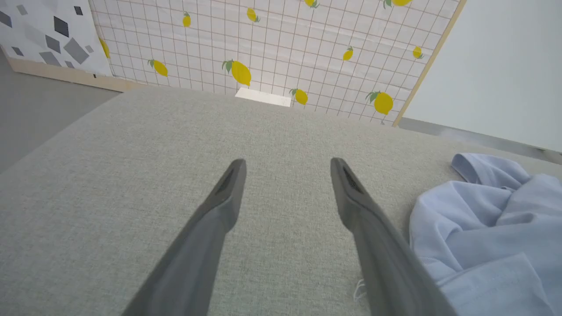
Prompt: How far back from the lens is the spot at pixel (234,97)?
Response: 401 millimeters

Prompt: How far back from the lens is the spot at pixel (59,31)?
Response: 795 millimeters

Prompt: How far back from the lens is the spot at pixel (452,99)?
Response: 1006 millimeters

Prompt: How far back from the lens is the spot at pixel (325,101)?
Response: 884 millimeters

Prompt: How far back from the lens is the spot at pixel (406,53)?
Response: 740 millimeters

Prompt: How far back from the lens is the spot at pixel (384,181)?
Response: 262 millimeters

